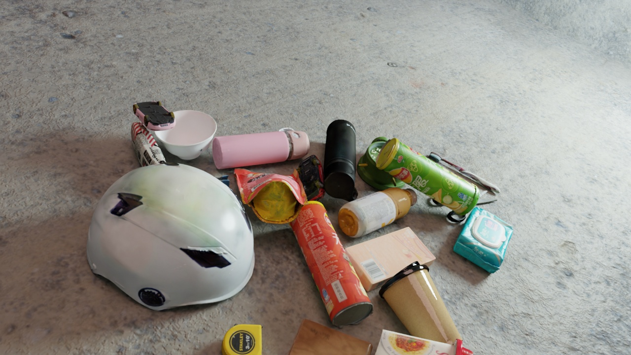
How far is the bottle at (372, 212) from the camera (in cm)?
88.5
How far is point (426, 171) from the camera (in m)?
0.897
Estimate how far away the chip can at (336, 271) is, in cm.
75.5
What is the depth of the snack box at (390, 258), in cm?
82.5
